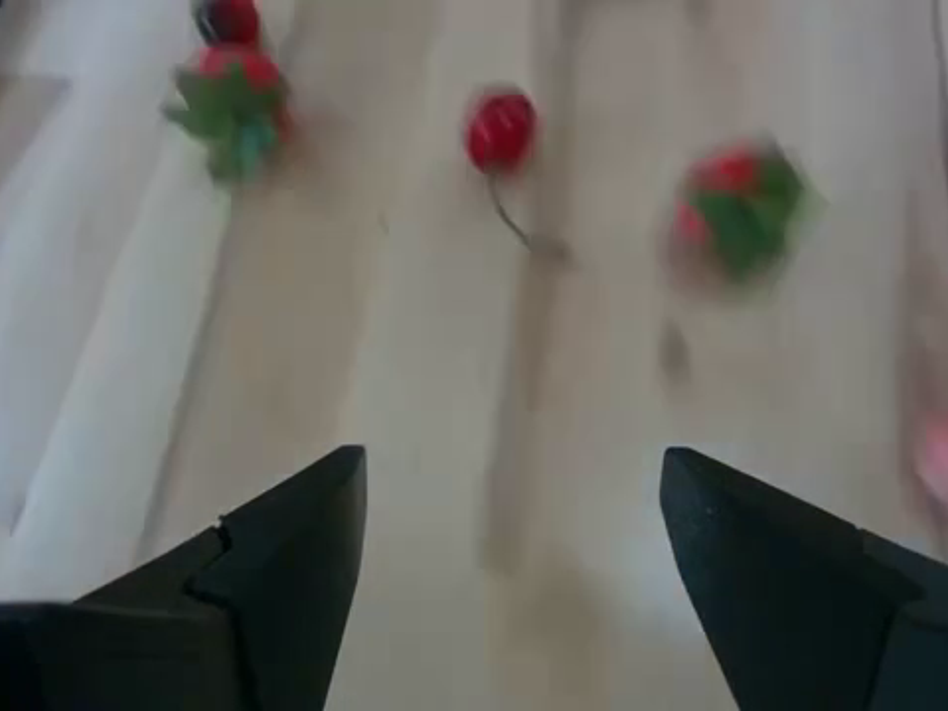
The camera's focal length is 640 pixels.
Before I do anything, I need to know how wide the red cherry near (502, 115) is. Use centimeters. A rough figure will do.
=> 2 centimeters
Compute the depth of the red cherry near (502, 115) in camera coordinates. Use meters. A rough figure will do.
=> 0.20 meters
